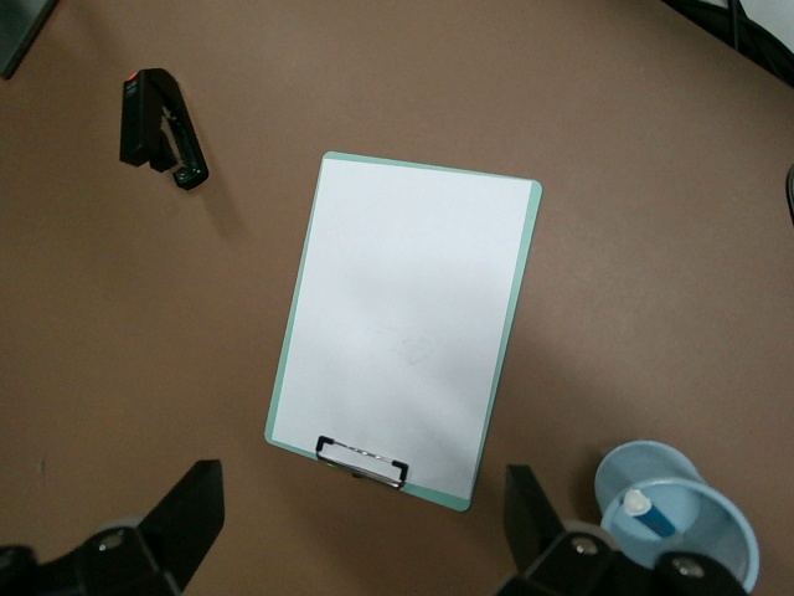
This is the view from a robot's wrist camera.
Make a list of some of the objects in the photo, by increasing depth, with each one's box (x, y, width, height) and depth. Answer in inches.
- blue marker: [623, 489, 53, 50], 11.5 in
- light blue cup: [596, 441, 163, 151], 13.5 in
- white paper: [272, 156, 260, 343], 18.3 in
- black stapler: [120, 68, 88, 122], 19.9 in

